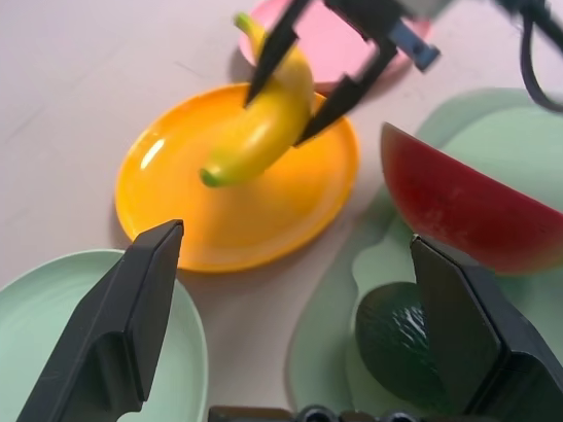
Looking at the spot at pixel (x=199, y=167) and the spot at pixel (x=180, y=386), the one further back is the spot at pixel (x=199, y=167).
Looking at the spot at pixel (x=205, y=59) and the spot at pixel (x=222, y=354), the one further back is the spot at pixel (x=205, y=59).
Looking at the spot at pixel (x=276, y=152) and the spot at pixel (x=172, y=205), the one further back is the spot at pixel (x=172, y=205).
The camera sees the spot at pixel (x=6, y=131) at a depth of 470 mm.
